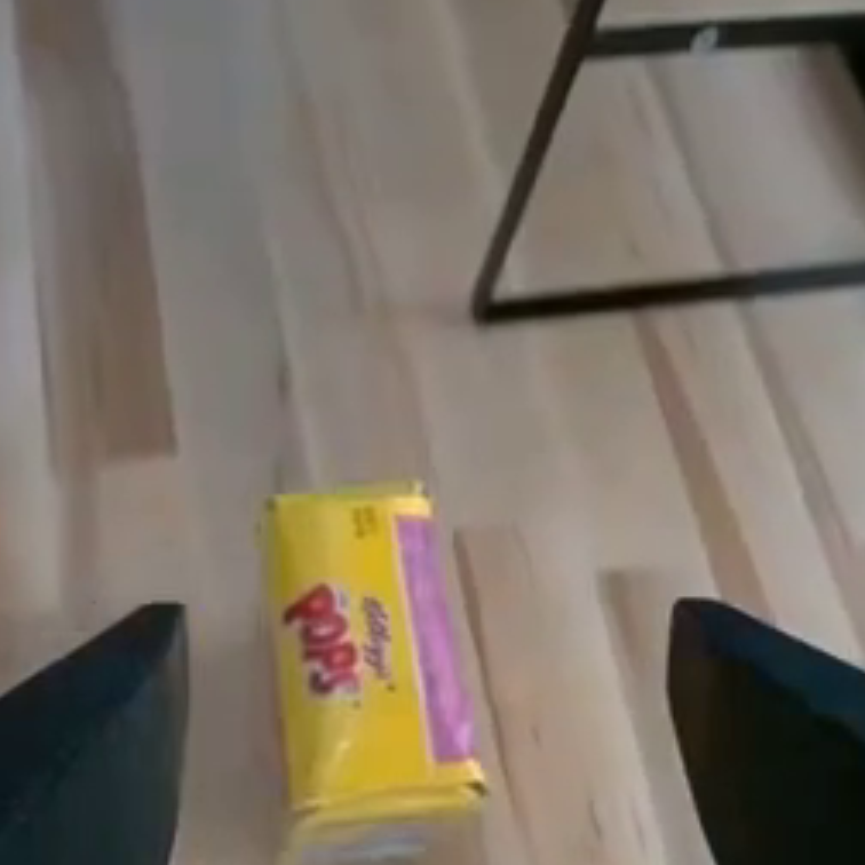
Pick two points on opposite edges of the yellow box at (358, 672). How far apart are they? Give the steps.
Physical size ≈ 3.9 cm
Opposite edges: (277, 680), (458, 663)
Size in the image = sqrt((458 - 277)^2 + (680 - 663)^2) = 182 px
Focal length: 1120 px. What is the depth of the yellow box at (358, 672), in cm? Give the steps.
Depth = focal length * physical size / size in the image = 1120 * 3.9 / 182 = 24.0 cm
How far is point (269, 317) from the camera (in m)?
0.416
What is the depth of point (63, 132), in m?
0.441
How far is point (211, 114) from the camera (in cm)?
45.2
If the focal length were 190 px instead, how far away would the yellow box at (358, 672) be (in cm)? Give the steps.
Depth = focal length * physical size / size in the image = 190 * 3.9 / 182 = 4.1 cm
